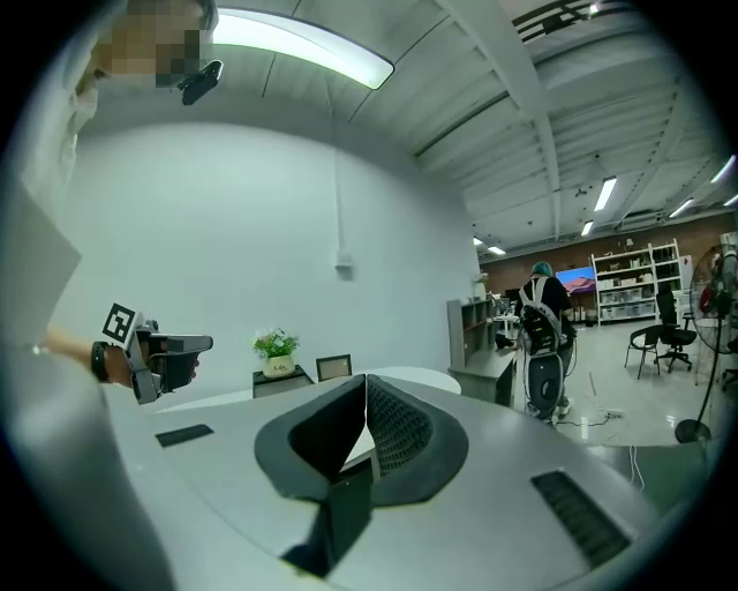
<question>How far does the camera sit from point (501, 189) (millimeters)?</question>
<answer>1985 mm</answer>
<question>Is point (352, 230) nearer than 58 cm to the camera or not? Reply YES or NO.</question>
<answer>NO</answer>
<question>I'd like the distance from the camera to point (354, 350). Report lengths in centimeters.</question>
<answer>92.9 cm</answer>
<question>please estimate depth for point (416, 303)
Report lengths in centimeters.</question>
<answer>125.0 cm</answer>
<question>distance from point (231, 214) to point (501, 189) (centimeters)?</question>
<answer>312.9 cm</answer>
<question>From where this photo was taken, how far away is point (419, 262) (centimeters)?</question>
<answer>131.9 cm</answer>
